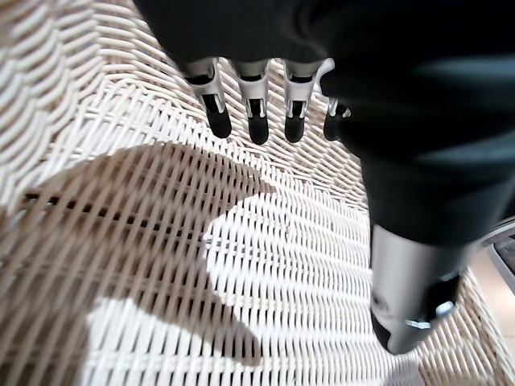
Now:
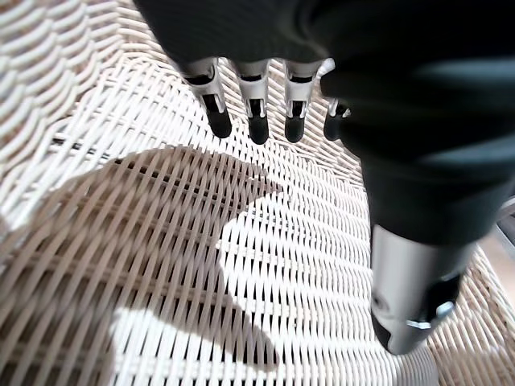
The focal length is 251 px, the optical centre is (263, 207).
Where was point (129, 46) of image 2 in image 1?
[111, 67]
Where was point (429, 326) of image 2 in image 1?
on the gripper
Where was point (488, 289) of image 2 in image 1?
[480, 318]
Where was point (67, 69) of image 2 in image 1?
[38, 109]
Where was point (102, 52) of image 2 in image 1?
[80, 79]
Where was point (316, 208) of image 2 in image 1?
[313, 237]
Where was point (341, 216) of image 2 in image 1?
[338, 243]
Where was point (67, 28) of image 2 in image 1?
[36, 64]
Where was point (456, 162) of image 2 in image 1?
on the gripper
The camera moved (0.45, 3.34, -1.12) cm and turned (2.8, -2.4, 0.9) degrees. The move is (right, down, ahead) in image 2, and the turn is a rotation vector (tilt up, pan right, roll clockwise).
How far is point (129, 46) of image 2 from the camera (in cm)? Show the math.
Same point in image 1: (111, 67)
Lens distortion: small
Corrected for the turn = (111, 67) rotated by (-2.8, 2.4, -0.9) degrees = (127, 88)
Disparity in y = 88 - 46 = 42 px
Pixels from centre = 88 - 207 = -119 px
Depth = (focal length × move down - pixels from centre × move ahead) / disparity = (251 × 3.34 - (-119) × (-1.12)) / 42 = (838.34 - 133.28) / 42 = 705.06 / 42 = 16.8 cm
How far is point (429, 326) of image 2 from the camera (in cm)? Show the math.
Same point in image 1: it moves with the camera, so can't triangulate
Estimated depth ≈ 7.0 cm
